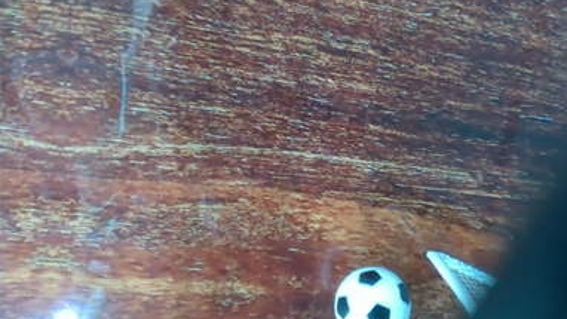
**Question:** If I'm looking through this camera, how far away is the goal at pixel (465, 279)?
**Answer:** About 33.7 centimeters

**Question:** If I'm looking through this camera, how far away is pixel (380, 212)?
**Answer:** About 32.1 centimeters

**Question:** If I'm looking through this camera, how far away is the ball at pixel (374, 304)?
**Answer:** About 29.8 centimeters

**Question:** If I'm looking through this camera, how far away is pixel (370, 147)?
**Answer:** About 31.0 centimeters

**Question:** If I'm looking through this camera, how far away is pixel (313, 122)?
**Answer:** About 30.3 centimeters

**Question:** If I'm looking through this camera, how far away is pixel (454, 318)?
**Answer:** About 34.4 centimeters

